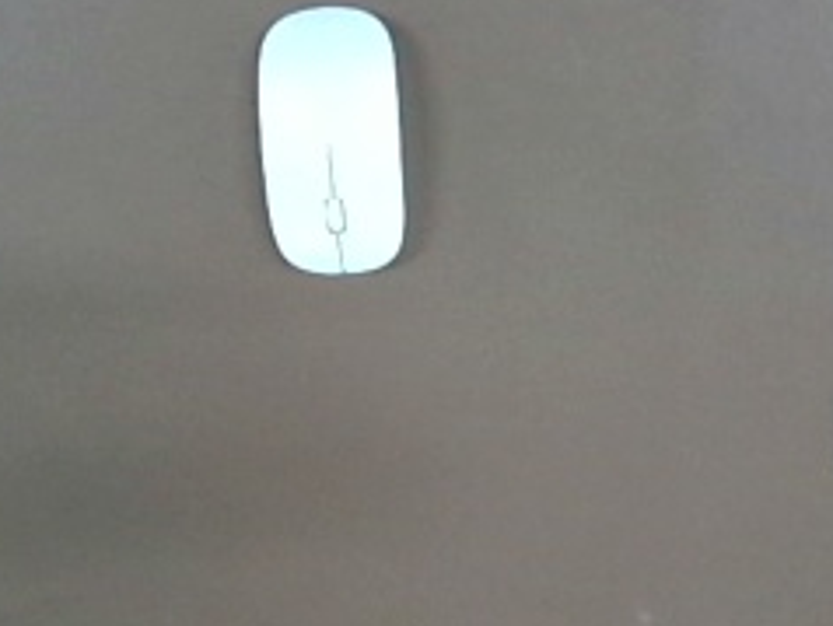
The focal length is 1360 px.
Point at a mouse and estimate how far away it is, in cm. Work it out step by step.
Pixel: (337, 141)
Edges: (323, 7), (337, 273)
Size in the image = √((337 − 323)² + (273 − 7)²) = 266 px
Physical size ≈ 11.2 cm
Distance = focal length × physical size ÷ size in the image = 1360 × 11.2 ÷ 266 = 57.3 cm
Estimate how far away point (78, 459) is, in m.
0.599
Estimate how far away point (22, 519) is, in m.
0.602
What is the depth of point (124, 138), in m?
0.582
